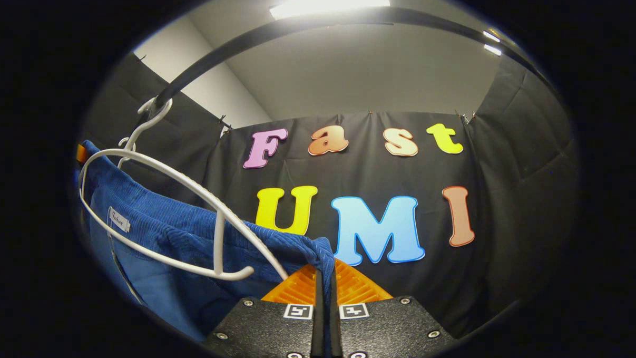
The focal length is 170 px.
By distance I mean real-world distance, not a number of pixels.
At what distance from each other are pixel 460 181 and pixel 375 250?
51.1cm

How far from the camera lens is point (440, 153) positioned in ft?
2.189

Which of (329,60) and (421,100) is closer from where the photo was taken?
(329,60)

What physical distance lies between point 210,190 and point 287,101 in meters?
2.029

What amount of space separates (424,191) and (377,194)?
8.15 inches

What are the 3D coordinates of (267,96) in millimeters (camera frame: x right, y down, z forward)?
(-792, -1441, 2228)

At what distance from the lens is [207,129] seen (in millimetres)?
1075

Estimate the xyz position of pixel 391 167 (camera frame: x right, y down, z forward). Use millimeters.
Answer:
(331, -57, 704)

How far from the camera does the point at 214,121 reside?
1.138m

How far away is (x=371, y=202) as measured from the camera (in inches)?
25.42

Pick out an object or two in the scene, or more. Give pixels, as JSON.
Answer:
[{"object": "white hanger", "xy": [198, 196]}, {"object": "garment", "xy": [167, 230]}, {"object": "rail", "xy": [314, 21]}]

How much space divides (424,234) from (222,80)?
8.794 ft

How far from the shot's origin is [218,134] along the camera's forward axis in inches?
46.46

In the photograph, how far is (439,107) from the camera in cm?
199.3

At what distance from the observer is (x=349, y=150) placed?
83.4 centimetres

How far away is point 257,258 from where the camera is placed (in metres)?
0.141

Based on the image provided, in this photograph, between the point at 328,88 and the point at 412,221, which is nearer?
the point at 412,221

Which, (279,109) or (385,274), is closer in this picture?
(385,274)
